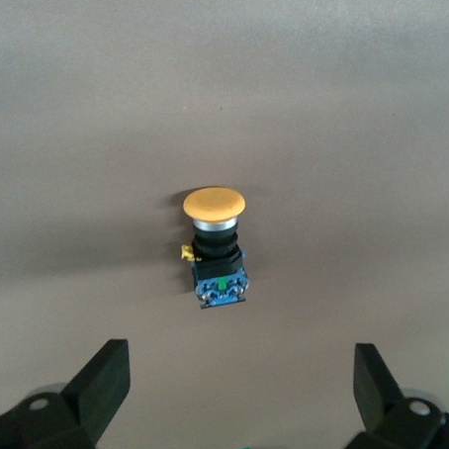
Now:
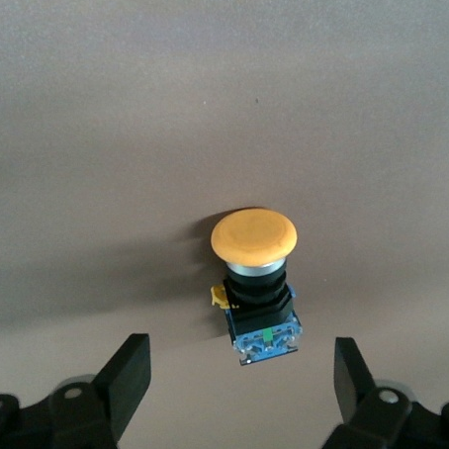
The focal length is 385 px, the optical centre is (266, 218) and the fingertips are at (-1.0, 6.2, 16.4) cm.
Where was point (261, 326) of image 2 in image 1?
[217, 274]
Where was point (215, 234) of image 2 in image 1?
[186, 201]
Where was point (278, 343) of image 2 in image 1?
[230, 292]
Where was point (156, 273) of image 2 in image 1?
[134, 236]
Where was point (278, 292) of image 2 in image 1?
[230, 248]
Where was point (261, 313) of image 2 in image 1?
[217, 263]
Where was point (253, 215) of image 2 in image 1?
[216, 190]
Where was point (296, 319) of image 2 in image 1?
[244, 273]
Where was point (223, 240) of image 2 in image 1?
[191, 203]
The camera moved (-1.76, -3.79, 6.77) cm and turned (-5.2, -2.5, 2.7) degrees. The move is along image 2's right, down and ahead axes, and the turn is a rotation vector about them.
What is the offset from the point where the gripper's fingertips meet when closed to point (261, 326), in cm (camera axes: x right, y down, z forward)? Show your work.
Same point in image 1: (217, 274)
Lens distortion: small
Without the rotation = (217, 274) rotated by (5.2, 2.5, -2.7) degrees = (236, 240)
Shift in y = 240 - 326 = -86 px
Pixels from centre = 240 - 218 = 22 px
Depth = (focal length × move down - pixels from centre × move ahead) / shift = (385 × (-3.79) - 22 × 6.77) / (-86) = (-1459.15 - 148.94) / (-86) = -1608.09 / (-86) = 18.7 cm
Right of the camera = (x - centre x) × depth / focal length = (261 - 266) × 18.7 / 385 = -0.2 cm
Down from the camera = (y - centre y) × depth / focal length = (326 - 218) × 18.7 / 385 = 5.2 cm
Offset = (right, down, depth) - fingertips = (-0.2, 5.2, 18.7) - (-1.0, 6.2, 16.4) = (0.8, -1.0, 2.3) cm
Between the fingers? no
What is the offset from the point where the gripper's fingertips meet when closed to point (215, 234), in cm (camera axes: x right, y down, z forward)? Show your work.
Same point in image 1: (186, 201)
Lens distortion: small
Without the rotation = (186, 201) rotated by (5.2, 2.5, -2.7) degrees = (201, 169)
Shift in y = 169 - 234 = -65 px
Pixels from centre = 169 - 218 = -49 px
Depth = (focal length × move down - pixels from centre × move ahead) / shift = (385 × (-3.79) - (-49) × 6.77) / (-65) = (-1459.15 - (-331.73)) / (-65) = -1127.42 / (-65) = 17.3 cm
Right of the camera = (x - centre x) × depth / focal length = (215 - 266) × 17.3 / 385 = -2.3 cm
Down from the camera = (y - centre y) × depth / focal length = (234 - 218) × 17.3 / 385 = 0.7 cm
Offset = (right, down, depth) - fingertips = (-2.3, 0.7, 17.3) - (-1.0, 6.2, 16.4) = (-1.3, -5.5, 0.9) cm
Between the fingers? no
